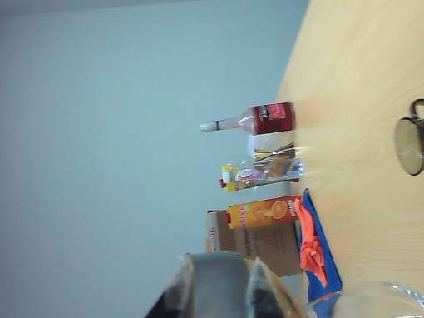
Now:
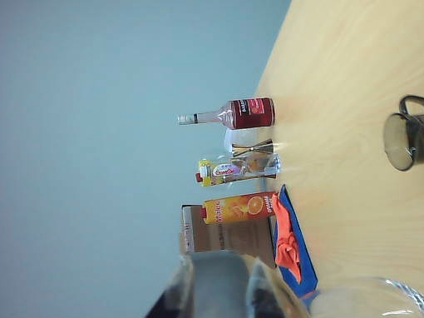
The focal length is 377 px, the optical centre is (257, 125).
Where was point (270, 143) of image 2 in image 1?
[292, 147]
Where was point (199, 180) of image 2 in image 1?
[223, 185]
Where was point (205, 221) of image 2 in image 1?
[230, 225]
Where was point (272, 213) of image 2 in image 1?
[296, 217]
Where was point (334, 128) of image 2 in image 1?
[352, 132]
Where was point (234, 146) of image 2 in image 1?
[256, 151]
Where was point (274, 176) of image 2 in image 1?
[297, 180]
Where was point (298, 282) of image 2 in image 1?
[324, 286]
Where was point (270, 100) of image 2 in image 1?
[290, 104]
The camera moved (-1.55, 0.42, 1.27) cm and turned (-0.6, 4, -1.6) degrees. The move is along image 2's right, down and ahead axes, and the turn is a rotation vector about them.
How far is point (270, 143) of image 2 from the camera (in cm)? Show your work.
Match in image 1: (292, 147)
Lens distortion: small
Without the rotation = (292, 147) rotated by (0.6, -4, 1.6) degrees = (265, 144)
Parallax in x = 265 - 270 = -5 px, too small to triangulate
Depth by eye ~ 122.3 cm
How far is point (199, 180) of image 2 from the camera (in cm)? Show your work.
Match in image 1: (223, 185)
Lens distortion: small
Without the rotation = (223, 185) rotated by (0.6, -4, 1.6) degrees = (195, 180)
Parallax in x = 195 - 199 = -4 px, too small to triangulate
Depth by eye ~ 123.4 cm
